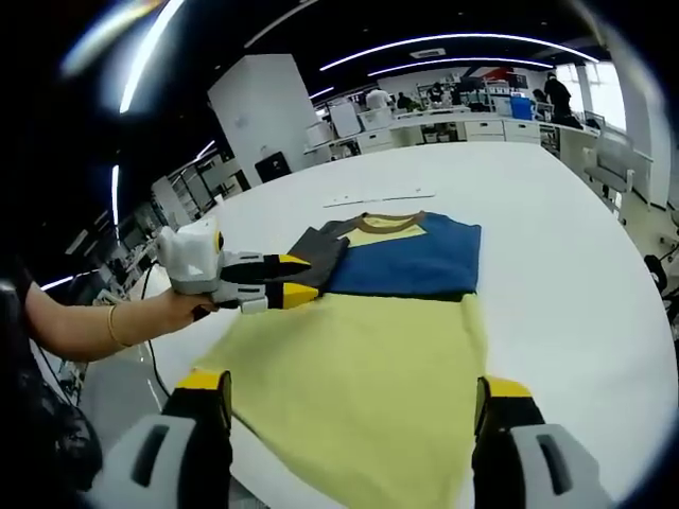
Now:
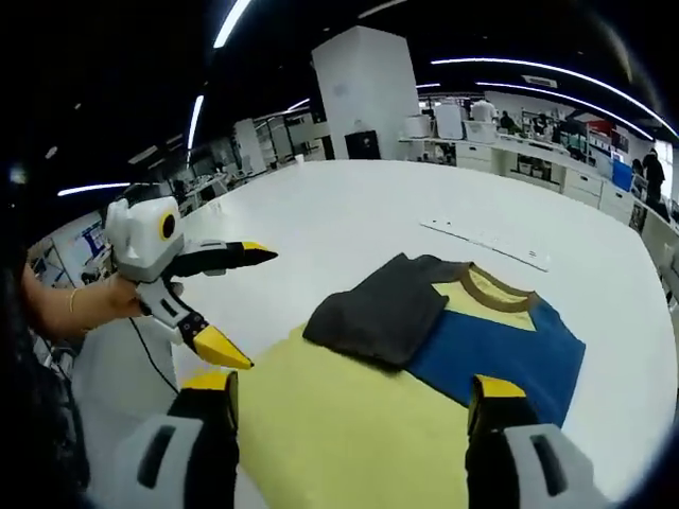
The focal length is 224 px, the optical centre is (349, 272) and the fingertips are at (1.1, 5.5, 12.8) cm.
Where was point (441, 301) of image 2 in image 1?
[343, 242]
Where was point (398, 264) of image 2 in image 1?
[308, 235]
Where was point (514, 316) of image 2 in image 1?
[405, 231]
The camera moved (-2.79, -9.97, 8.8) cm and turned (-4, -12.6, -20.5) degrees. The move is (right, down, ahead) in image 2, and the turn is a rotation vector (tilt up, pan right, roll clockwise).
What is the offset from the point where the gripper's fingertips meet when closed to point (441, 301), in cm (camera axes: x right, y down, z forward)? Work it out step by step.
In image 1: (343, 242)
Lens distortion: small
Without the rotation = (343, 242) rotated by (4, 12.6, 20.5) degrees = (406, 234)
Shift in y = 234 - 301 = -67 px
Pixels from centre = 234 - 272 = -38 px
Depth = (focal length * move down - pixels from centre * move ahead) / shift = (224 * (-9.97) - (-38) * 8.8) / (-67) = (-2233.28 - (-334.4)) / (-67) = -1898.88 / (-67) = 28.3 cm
Right of the camera: about 12.5 cm
Down from the camera: about 3.9 cm
From the fingertips = (right, down, depth) - fingertips = (12.5, 3.9, 28.3) - (1.1, 5.5, 12.8) = (11.4, -1.6, 15.5) cm
Between the fingers? no
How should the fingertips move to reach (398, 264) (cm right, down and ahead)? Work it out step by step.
In image 1: (308, 235)
Lens distortion: small
Without the rotation = (308, 235) rotated by (4, 12.6, 20.5) degrees = (375, 216)
Shift in y = 216 - 264 = -48 px
Pixels from centre = 216 - 272 = -56 px
Depth = (focal length * move down - pixels from centre * move ahead) / shift = (224 * (-9.97) - (-56) * 8.8) / (-48) = (-2233.28 - (-492.8)) / (-48) = -1740.48 / (-48) = 36.3 cm
Right of the camera = (x - centre x) * depth / focal length = (398 - 349) * 36.3 / 224 = 7.9 cm
Down from the camera = (y - centre y) * depth / focal length = (264 - 272) * 36.3 / 224 = -1.3 cm
From the fingertips = (right, down, depth) - fingertips = (7.9, -1.3, 36.3) - (1.1, 5.5, 12.8) = (6.8, -6.8, 23.5) cm
Between the fingers? no
